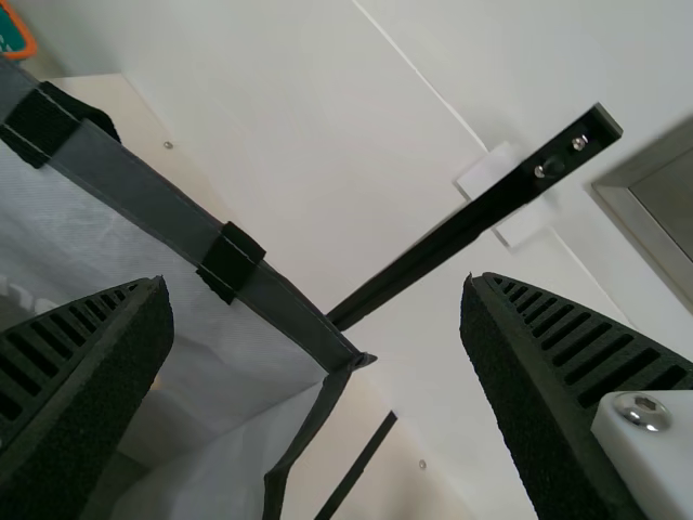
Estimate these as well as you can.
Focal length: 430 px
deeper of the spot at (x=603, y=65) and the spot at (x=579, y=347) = The spot at (x=603, y=65)
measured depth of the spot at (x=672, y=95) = 417 millimeters
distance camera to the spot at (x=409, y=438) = 717 millimeters
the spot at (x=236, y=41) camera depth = 598 millimeters
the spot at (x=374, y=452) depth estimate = 663 millimeters
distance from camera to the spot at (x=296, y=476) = 575 millimeters
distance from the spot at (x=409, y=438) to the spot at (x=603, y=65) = 598 millimeters
